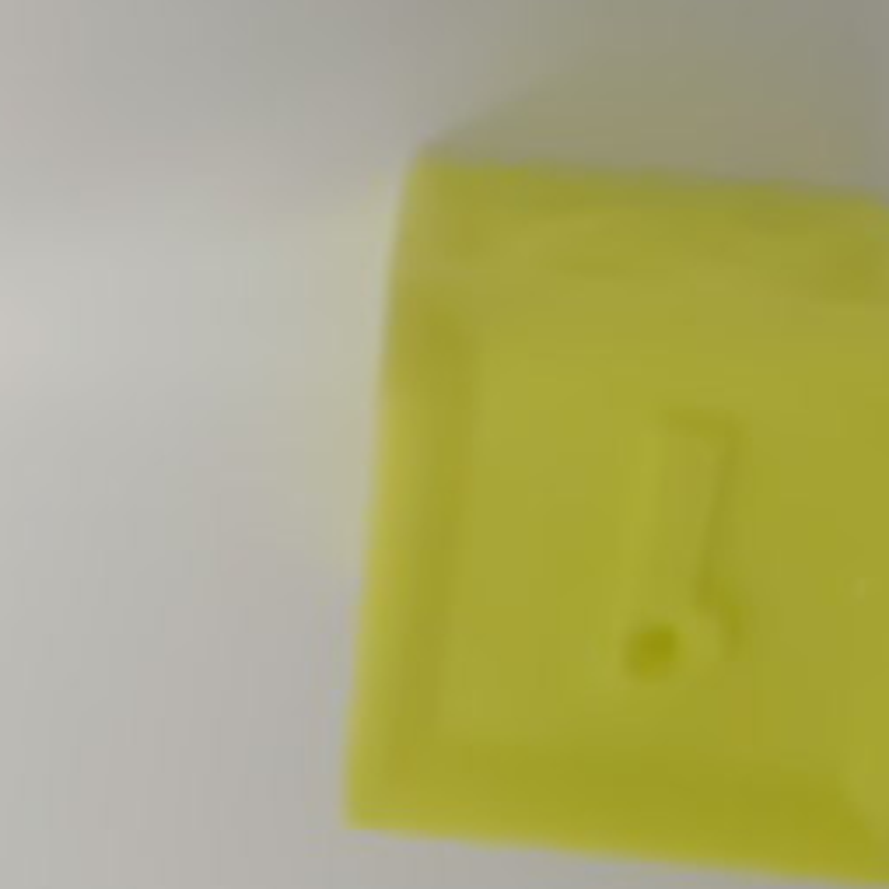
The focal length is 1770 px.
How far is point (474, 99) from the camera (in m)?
0.190
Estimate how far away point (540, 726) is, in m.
0.155
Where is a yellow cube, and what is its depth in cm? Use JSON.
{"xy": [698, 432], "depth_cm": 14.6}
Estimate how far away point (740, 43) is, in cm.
18.7
